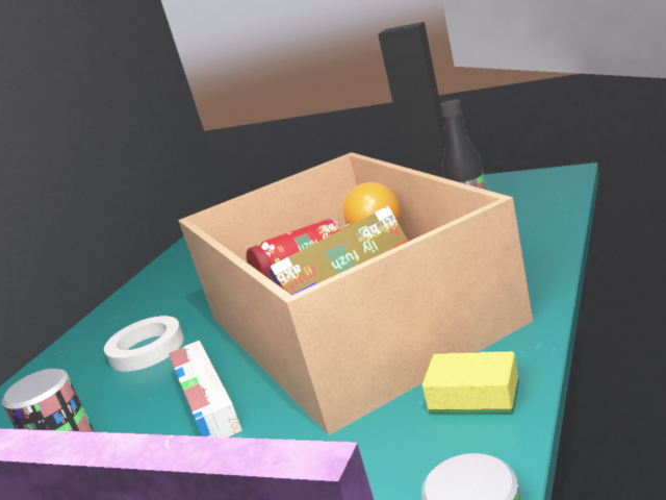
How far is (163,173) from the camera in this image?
1.51m

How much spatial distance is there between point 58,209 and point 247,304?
0.51m

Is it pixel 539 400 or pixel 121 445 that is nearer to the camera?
pixel 121 445

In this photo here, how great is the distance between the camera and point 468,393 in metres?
0.77

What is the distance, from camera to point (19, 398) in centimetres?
83.9

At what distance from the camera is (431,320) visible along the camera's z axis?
84.0 centimetres

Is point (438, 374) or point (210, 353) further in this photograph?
point (210, 353)

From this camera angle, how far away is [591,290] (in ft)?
7.75

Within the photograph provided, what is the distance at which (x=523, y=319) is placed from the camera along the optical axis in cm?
90.8

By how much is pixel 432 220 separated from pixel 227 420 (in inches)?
15.44

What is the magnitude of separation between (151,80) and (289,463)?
1.34m

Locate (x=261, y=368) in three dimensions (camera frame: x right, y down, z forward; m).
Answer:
(-0.095, 0.157, 0.982)

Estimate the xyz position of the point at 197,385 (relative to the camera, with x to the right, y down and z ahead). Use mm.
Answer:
(-165, 165, 902)

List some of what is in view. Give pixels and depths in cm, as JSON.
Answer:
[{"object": "box", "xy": [204, 392], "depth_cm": 88.4}, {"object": "sponge", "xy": [471, 383], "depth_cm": 76.3}]

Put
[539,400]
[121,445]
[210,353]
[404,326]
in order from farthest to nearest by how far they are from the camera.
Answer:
[210,353] > [404,326] > [539,400] > [121,445]

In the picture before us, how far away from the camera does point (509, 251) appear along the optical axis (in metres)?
0.87

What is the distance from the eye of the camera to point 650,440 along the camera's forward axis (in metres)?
1.69

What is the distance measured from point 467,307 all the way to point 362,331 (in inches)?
5.61
